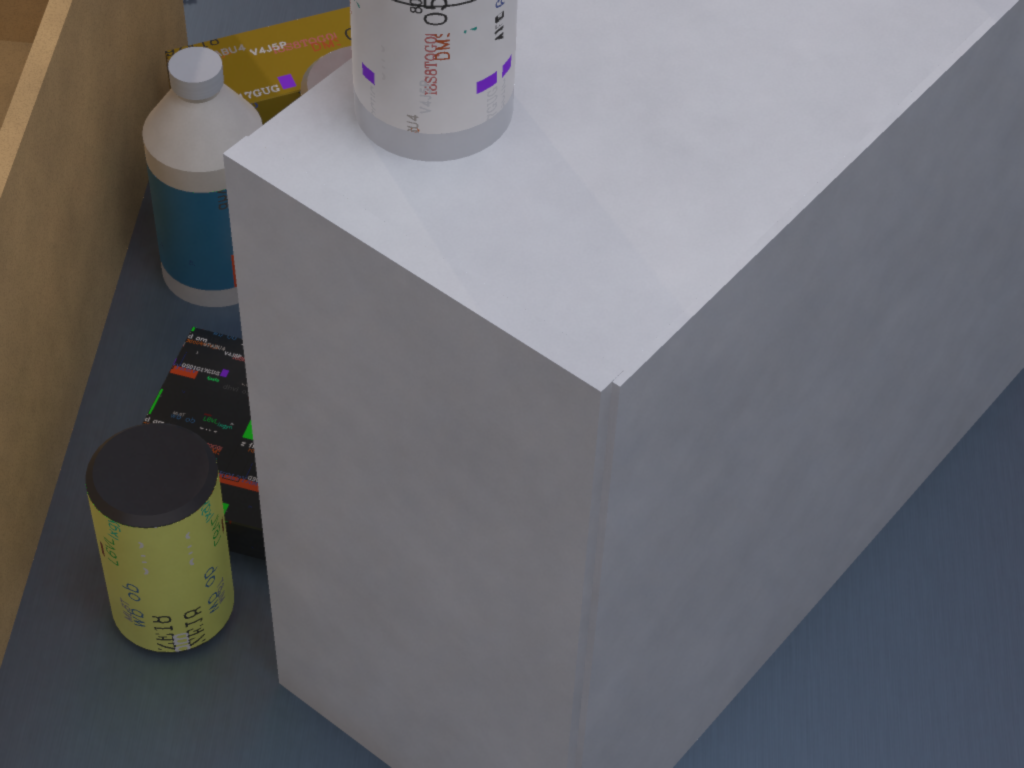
Measured from the camera, the can seen at 161,536 is 1.068 m away.
Measured from the camera, the bottle seen at 195,176 is 1.227 m away.
Measured from the camera, the surface at 333,690 is 1.100 m away.
Measured from the camera, the surface at 176,34 is 1.421 m away.
